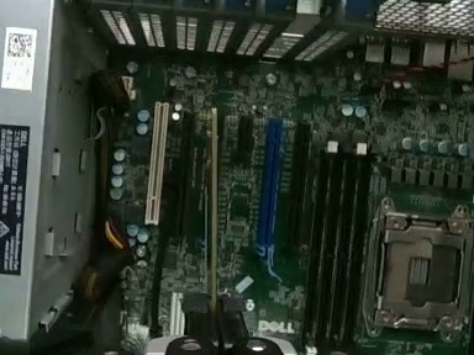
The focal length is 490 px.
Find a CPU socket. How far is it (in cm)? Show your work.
Pixel: (417, 287)
Endpoints: (414, 329), (423, 216)
Apparent size = √((423 − 414)² + (329 − 216)²) = 113 px
Physical size ≈ 8.3 cm
Depth = focal length × physical size / apparent size = 490 × 8.3 / 113 = 36.0 cm
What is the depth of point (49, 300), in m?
0.244
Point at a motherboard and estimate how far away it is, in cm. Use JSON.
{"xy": [352, 160], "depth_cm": 35.2}
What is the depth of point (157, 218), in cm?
34.1
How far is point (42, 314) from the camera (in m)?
0.233
